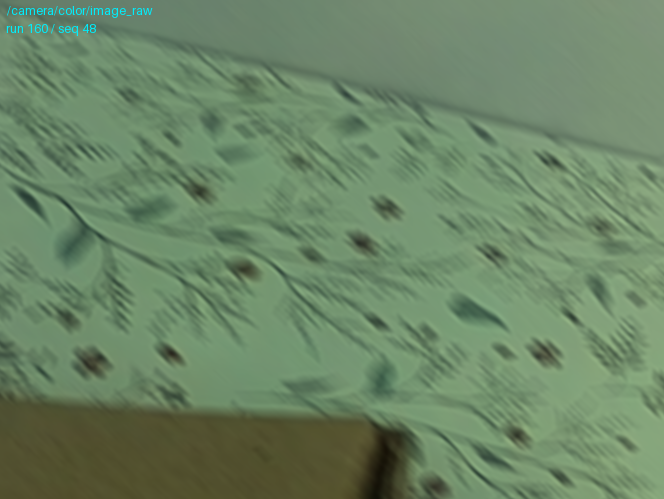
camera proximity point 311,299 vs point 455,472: Point 455,472.
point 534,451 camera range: 15 inches.
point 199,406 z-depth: 14 inches.
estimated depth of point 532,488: 14 inches.
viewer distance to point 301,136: 22 inches.
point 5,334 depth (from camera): 15 inches.
